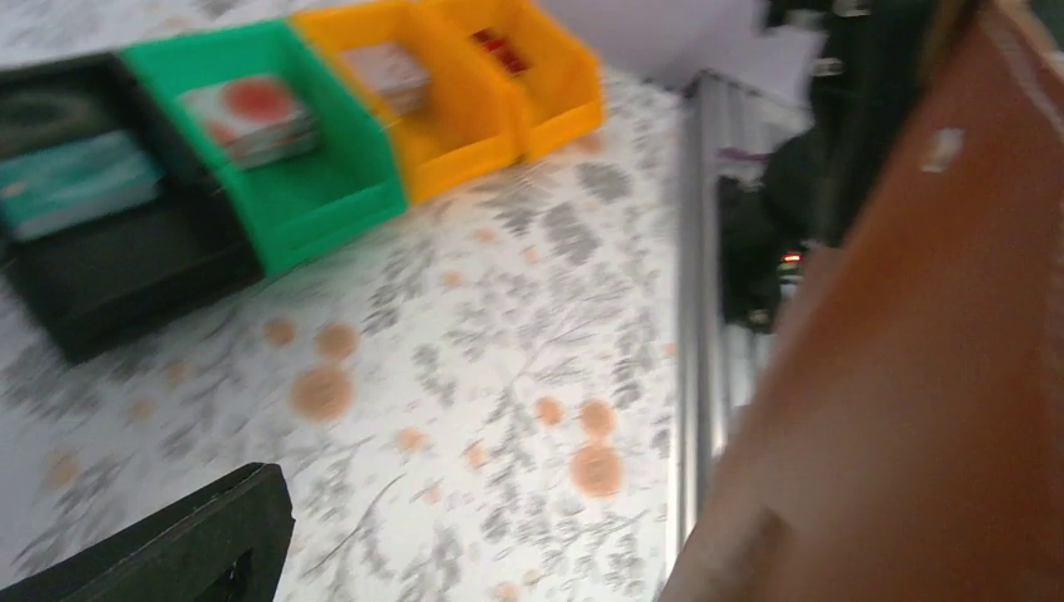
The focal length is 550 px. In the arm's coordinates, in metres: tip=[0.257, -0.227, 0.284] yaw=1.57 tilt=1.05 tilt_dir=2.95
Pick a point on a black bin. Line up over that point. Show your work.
Black bin: pixel (138, 266)
Going straight down, the gripper lands: below the image
Offset right in the image ≈ -0.211 m
Offset up in the image ≈ 0.203 m
Image right, in the arm's axes = (cos(yaw), sin(yaw)) = (cos(1.57), sin(1.57)) = (0.001, 1.000)
Image up, in the arm's axes = (-sin(yaw), cos(yaw)) = (-1.000, 0.001)
Move = offset right × image right + offset up × image up = -0.211 × (0.001, 1.000) + 0.203 × (-1.000, 0.001) = (-0.203, -0.211) m
New position = tip + move = (0.257, -0.227) + (-0.203, -0.211) = (0.054, -0.438) m
Distance to move = √((-0.203)² + (-0.211)²) = 0.293 m
Lined up to begin with (within 0.02 m)? 0.293 ≥ 0.02, so no
